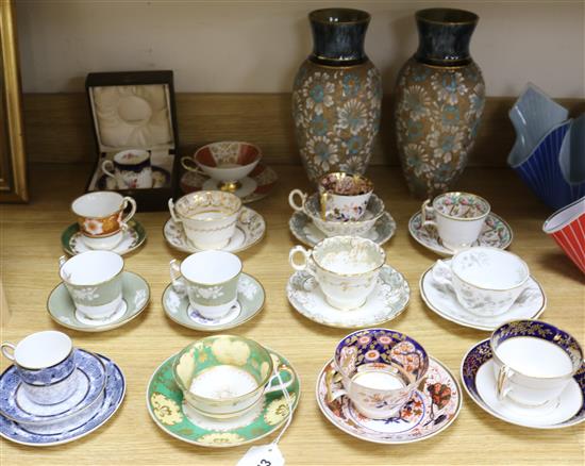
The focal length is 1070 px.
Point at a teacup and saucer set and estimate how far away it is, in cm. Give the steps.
Position in the image: (222, 392)
Edge pixels: (147, 400), (299, 384)
Size in the image = √((299 − 147)² + (400 − 384)²) = 153 px
Real size ≈ 15.1 cm
Distance from the camera = focal length × real size ÷ size in the image = 1070 × 15.1 ÷ 153 = 105.6 cm
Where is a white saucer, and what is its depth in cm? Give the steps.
Position in the image: (473, 320)
Edge pixels: (422, 299), (544, 310)
Size in the image = √((544 − 422)² + (310 − 299)²) = 122 px
Real size ≈ 13.4 cm
Distance from the camera = focal length × real size ÷ size in the image = 1070 × 13.4 ÷ 122 = 117.5 cm
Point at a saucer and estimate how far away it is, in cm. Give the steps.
Position in the image: (213, 427)
Edge pixels: (148, 409), (287, 416)
Size in the image = √((287 − 148)² + (416 − 409)²) = 139 px
Real size ≈ 13.5 cm
Distance from the camera = focal length × real size ÷ size in the image = 1070 × 13.5 ÷ 139 = 103.9 cm
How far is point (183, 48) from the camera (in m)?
1.411
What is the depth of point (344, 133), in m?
1.317
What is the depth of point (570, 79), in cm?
142.6
